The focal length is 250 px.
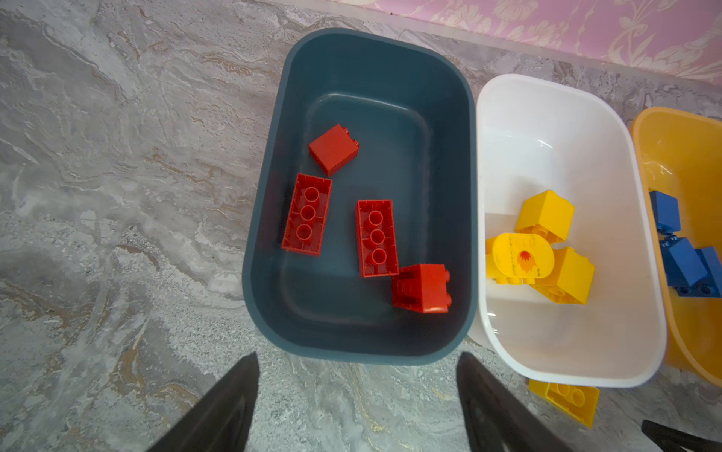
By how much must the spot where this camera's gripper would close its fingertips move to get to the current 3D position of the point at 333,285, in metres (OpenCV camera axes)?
(-0.022, 0.003, 0.135)

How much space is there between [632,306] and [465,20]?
1.178ft

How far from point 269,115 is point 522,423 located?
0.923ft

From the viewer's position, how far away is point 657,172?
1.050 ft

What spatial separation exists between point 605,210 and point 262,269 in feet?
1.068

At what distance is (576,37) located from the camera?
35.7cm

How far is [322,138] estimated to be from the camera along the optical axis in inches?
9.63

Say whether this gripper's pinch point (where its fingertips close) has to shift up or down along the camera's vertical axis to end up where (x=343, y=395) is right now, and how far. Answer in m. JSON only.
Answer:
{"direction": "down", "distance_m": 0.087}

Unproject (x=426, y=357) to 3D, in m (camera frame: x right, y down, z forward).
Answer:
(0.045, 0.084, 0.167)

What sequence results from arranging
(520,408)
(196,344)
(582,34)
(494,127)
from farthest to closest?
(582,34), (494,127), (196,344), (520,408)

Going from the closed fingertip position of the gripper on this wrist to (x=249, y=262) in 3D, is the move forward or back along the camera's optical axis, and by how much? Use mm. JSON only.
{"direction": "forward", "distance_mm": 69}

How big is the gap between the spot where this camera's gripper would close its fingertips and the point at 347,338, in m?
0.103

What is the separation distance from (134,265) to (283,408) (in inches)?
6.51

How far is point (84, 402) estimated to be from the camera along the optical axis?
186mm

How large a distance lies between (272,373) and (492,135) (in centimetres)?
32.2

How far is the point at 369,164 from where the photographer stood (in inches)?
10.32

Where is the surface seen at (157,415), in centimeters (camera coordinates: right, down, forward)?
(-15.2, 13.7, 19.1)

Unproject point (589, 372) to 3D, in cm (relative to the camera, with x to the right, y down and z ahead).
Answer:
(17.8, 10.8, 19.5)

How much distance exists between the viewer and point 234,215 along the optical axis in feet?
0.766

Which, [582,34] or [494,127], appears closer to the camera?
[494,127]

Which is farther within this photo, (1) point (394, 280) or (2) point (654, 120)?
(2) point (654, 120)

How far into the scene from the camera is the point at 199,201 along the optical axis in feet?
0.759

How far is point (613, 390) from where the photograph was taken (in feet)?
0.829

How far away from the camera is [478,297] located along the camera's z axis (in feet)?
0.600

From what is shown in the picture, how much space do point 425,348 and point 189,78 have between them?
12.55 inches

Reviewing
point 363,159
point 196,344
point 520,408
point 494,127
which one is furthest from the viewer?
point 494,127

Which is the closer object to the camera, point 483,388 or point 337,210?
point 483,388
